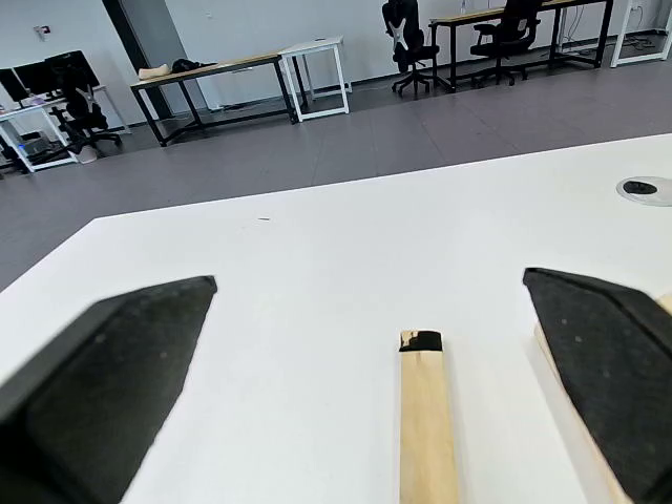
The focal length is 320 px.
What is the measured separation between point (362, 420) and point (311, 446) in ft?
0.11

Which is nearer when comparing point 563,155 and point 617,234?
point 617,234

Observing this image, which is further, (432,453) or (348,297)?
(348,297)

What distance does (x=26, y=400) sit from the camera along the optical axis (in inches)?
1.52

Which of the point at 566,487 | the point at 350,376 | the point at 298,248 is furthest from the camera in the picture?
the point at 298,248

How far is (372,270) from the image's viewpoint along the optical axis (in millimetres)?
308

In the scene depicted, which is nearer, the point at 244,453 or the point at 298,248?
the point at 244,453

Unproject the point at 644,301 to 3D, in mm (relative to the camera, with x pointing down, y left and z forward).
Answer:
(7, -57, 62)

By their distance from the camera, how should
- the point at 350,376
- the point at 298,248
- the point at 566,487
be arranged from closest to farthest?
the point at 566,487, the point at 350,376, the point at 298,248

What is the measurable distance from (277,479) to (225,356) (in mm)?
106

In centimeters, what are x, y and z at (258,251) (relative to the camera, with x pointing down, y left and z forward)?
(-1.9, 11.2, 36.8)

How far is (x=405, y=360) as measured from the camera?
0.651 feet

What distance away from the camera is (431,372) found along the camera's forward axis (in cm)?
19.1

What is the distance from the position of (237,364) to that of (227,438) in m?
0.06

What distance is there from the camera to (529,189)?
37.7 cm

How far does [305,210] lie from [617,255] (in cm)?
33.8

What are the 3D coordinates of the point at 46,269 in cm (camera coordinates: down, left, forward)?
(0.2, 41.9, 42.9)

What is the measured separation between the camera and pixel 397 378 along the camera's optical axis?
21.1 centimetres

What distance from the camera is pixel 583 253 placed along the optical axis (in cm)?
28.0

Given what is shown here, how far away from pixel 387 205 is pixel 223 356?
259mm

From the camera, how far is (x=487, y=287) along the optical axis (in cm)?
26.6

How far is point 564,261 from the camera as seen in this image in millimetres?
275

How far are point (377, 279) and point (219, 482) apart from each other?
18.7 centimetres
